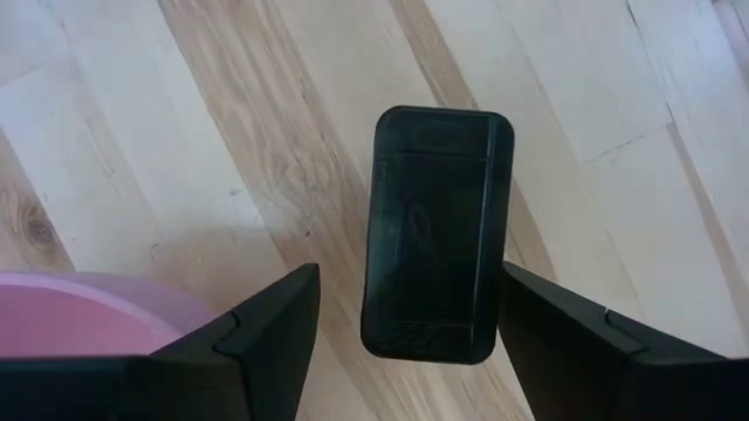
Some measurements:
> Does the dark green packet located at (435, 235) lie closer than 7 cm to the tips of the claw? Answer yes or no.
Yes.
